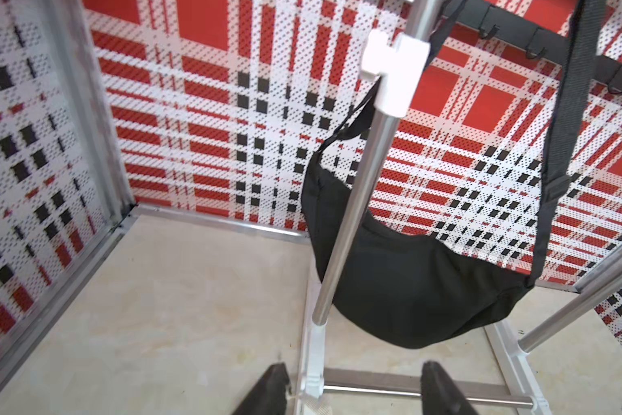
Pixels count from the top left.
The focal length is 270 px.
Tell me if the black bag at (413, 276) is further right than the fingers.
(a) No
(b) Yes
b
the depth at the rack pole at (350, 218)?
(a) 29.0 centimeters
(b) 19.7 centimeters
a
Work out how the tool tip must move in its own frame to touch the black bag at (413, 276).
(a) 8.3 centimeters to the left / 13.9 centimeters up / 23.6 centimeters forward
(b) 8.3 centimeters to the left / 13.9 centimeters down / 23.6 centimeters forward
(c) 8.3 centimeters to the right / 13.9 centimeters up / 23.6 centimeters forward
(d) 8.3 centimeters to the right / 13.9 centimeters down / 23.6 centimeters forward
d
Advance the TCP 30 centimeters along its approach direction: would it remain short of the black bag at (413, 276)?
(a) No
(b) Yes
a
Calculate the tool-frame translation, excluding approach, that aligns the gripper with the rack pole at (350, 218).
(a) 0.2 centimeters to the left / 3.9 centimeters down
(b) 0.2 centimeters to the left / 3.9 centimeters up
a
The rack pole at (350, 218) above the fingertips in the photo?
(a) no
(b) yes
b
